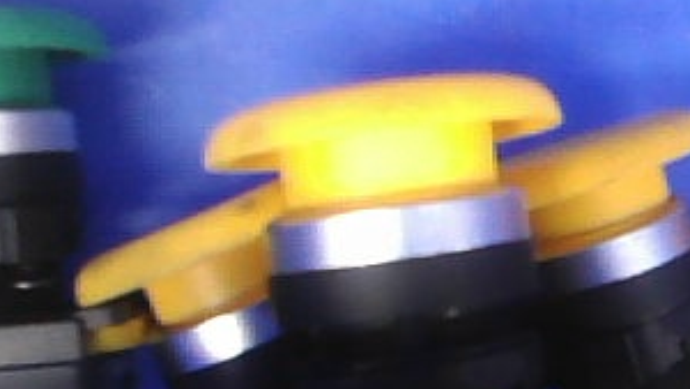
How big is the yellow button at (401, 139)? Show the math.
True size ≈ 3.8 cm
Edges: (207, 160), (557, 123)
Apparent size = √((557 - 207)² + (160 - 123)²) = 352 px
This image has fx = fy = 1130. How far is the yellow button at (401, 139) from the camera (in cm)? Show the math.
Depth = focal length × true size / apparent size = 1130 × 3.8 / 352 = 12.2 cm
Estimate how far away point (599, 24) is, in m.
0.164
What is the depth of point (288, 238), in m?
0.119
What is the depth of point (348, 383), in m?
0.118
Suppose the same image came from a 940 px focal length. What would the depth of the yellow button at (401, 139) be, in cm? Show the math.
Depth = focal length × true size / apparent size = 940 × 3.8 / 352 = 10.1 cm
